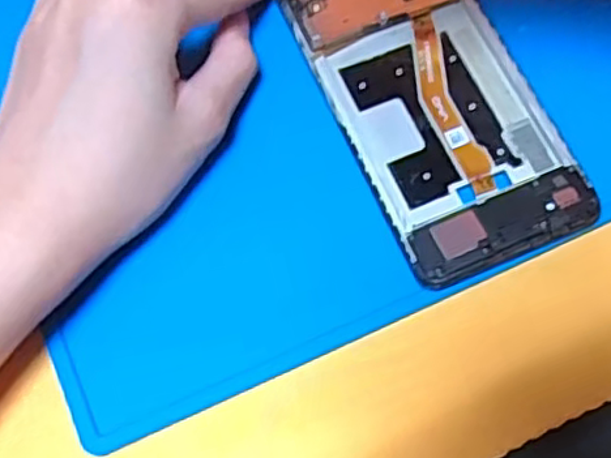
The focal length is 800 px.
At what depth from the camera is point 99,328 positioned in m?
0.277

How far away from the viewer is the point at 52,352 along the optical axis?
0.895 ft

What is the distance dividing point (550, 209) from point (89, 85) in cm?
15.5

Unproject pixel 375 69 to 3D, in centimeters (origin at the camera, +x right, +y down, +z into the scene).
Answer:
(2.7, -6.1, 31.0)

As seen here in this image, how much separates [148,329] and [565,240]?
14.6 centimetres

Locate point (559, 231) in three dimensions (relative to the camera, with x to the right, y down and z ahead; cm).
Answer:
(8.7, 0.1, 26.7)

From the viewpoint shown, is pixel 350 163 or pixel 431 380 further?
pixel 350 163

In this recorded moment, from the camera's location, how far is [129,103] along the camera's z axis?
0.856 feet

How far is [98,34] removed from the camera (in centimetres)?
26.2

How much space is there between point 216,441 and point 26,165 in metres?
0.103

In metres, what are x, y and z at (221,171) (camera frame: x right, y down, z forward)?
(-0.030, -0.020, 0.298)

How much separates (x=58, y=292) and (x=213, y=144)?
7.3 cm

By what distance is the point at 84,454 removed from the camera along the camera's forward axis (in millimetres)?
258

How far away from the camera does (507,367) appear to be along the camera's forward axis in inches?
10.31

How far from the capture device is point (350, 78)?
0.308 meters

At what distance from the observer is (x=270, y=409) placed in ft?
0.840

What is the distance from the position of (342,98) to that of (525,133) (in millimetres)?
69

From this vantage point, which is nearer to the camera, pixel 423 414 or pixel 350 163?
pixel 423 414

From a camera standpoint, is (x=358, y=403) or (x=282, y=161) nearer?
(x=358, y=403)

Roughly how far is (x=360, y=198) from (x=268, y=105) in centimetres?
5.4

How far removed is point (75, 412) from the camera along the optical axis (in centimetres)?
26.4
